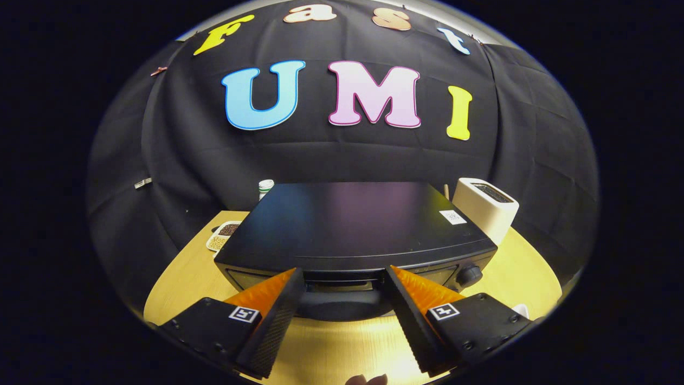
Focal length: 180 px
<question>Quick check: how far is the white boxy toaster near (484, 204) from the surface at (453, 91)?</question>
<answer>60.5 cm.</answer>
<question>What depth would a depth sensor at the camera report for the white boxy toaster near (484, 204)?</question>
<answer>34.5 cm.</answer>
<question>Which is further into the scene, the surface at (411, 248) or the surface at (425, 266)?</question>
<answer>The surface at (411, 248).</answer>
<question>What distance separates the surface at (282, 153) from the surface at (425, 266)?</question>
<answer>62.8 cm.</answer>
